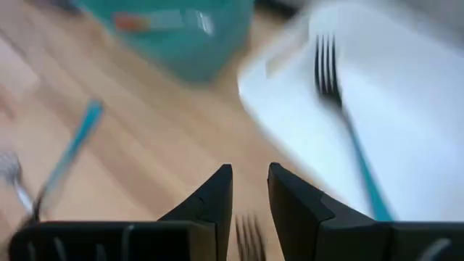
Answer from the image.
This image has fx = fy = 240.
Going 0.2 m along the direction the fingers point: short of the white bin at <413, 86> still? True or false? false
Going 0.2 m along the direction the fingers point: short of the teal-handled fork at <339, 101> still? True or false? false
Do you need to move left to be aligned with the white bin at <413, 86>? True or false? false
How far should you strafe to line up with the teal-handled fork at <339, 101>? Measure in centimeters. right: 10.1
